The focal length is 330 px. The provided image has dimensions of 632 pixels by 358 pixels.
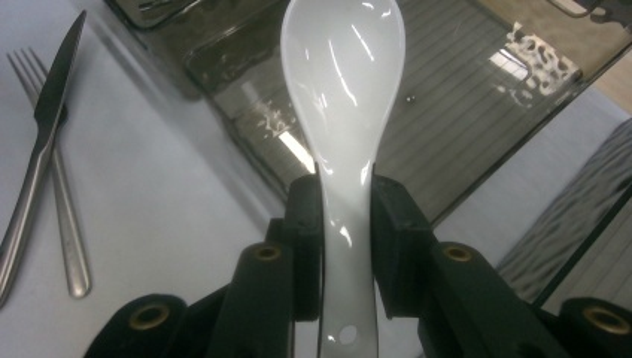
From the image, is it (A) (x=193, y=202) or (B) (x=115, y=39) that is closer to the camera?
(A) (x=193, y=202)

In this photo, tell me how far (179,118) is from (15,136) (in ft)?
0.409

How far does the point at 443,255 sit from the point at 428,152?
0.184 meters

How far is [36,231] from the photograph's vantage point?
0.726ft

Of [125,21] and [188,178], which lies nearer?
[125,21]

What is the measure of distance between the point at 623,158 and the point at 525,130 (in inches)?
2.41

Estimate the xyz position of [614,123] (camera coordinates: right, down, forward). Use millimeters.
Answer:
(230, -43, 247)

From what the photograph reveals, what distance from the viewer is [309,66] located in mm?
92

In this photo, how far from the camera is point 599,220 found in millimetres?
148

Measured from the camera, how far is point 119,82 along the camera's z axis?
262mm

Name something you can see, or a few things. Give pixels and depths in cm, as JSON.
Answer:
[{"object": "knife", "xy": [46, 111], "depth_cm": 24.4}, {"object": "white spoon", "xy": [342, 82], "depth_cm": 9.2}, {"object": "fork", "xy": [66, 218], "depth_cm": 22.3}]

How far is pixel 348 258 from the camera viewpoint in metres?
0.086

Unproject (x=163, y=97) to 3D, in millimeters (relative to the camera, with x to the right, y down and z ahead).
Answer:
(-121, -65, 258)

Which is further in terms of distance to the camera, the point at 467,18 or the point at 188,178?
the point at 467,18

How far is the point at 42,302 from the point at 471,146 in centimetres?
30.9

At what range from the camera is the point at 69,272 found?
212 millimetres

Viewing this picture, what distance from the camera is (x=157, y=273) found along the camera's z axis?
0.694 feet

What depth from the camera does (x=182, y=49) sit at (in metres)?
0.210
